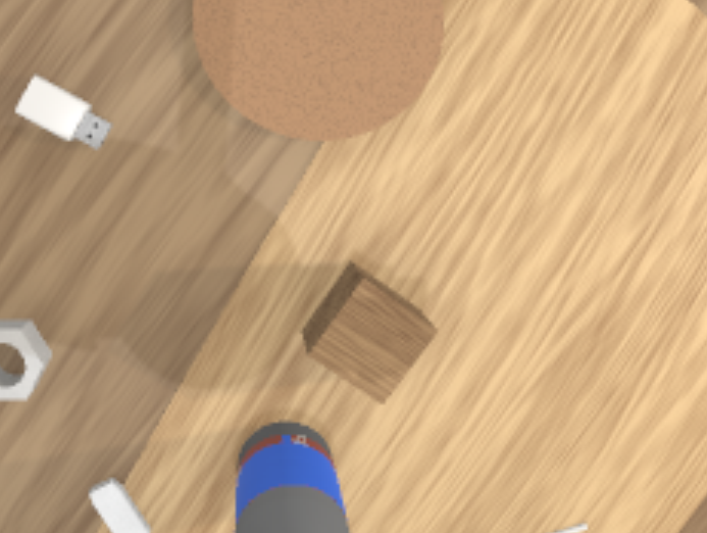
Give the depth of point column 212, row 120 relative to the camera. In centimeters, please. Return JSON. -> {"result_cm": 30.9}
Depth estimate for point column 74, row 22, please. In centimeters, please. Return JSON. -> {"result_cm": 29.3}
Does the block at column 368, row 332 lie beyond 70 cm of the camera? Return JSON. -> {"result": false}
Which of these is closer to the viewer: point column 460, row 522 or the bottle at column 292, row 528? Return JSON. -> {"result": "bottle at column 292, row 528"}
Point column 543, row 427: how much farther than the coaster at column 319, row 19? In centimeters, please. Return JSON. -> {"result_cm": 5.2}
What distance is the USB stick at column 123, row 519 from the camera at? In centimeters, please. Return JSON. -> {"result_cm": 32.7}
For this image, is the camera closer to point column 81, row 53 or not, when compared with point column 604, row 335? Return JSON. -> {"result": true}
